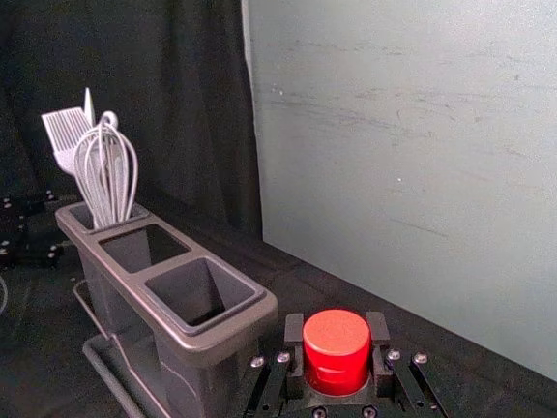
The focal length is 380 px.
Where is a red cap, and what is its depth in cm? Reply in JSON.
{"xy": [337, 342], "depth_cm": 12.3}
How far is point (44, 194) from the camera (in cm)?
45.0
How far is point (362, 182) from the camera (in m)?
0.810
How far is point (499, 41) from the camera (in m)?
0.565
